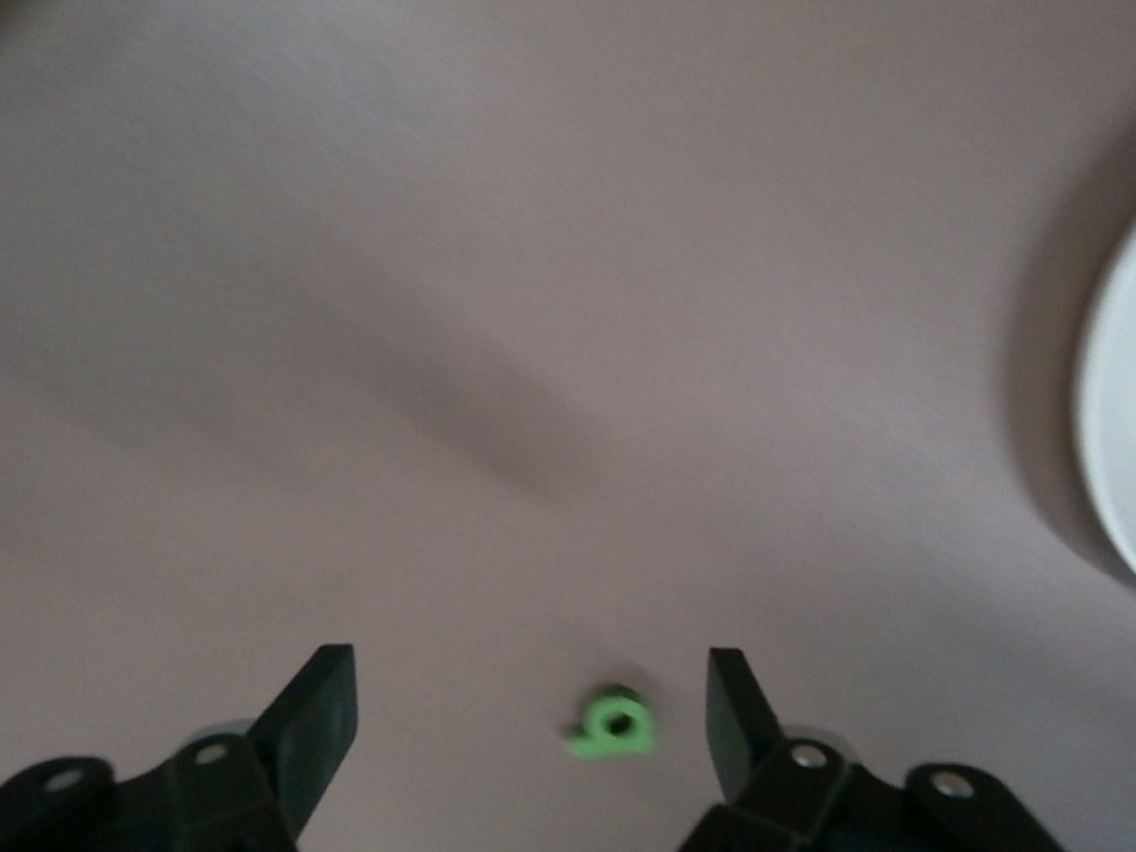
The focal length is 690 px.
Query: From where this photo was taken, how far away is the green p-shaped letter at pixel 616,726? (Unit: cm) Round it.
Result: The green p-shaped letter at pixel 616,726 is at a depth of 27 centimeters.
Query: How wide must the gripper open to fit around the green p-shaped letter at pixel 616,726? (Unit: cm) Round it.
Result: To grasp the green p-shaped letter at pixel 616,726, the gripper must open about 3 centimeters.
